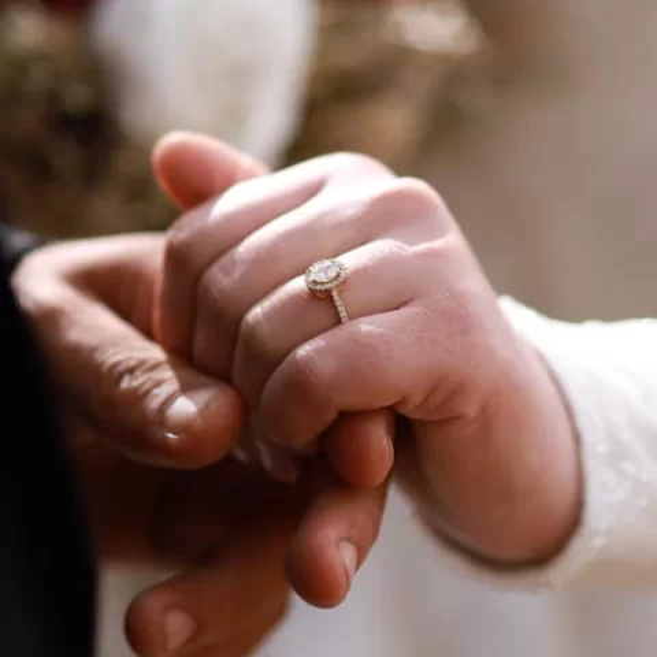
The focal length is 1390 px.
Question: distance from camera to the diamond ring (centimeters)? Tell me briefly.
Answer: The estimated depth of the diamond ring from the camera is 35.4cm.

